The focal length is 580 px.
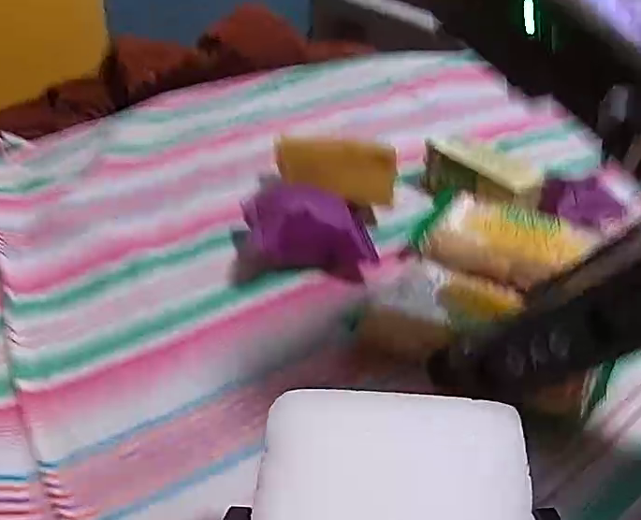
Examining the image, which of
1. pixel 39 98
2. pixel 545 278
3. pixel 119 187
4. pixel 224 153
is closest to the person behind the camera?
pixel 545 278

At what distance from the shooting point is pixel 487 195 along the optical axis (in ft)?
1.04

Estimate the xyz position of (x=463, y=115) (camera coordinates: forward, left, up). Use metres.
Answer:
(0.454, -0.114, 0.122)

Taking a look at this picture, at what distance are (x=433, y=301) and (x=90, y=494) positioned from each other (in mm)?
154

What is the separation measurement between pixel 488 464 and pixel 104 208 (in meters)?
0.29

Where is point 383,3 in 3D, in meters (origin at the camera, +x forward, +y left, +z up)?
(0.876, -0.090, 0.426)

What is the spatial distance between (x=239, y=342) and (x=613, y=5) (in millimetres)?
189

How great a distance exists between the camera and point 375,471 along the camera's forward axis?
106 mm

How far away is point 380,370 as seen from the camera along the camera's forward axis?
22.8 cm

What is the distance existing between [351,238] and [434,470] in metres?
0.17

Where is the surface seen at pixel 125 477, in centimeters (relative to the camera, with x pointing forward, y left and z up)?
(18.2, 7.0, -7.3)

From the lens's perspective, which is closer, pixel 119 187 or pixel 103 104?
pixel 119 187

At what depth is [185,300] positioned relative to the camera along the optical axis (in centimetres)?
26.3

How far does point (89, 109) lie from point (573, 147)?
1.921ft

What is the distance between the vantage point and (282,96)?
0.47m

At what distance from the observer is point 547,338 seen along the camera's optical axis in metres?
0.13

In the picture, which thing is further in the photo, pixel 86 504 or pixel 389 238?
pixel 389 238

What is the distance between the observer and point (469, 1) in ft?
0.44

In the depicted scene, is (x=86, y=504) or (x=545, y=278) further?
(x=545, y=278)

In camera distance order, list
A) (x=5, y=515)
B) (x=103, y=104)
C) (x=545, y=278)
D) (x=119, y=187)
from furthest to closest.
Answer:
1. (x=103, y=104)
2. (x=119, y=187)
3. (x=545, y=278)
4. (x=5, y=515)

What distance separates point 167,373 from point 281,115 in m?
0.27

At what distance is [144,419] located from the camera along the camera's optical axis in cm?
20.5

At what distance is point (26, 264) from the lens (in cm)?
28.5
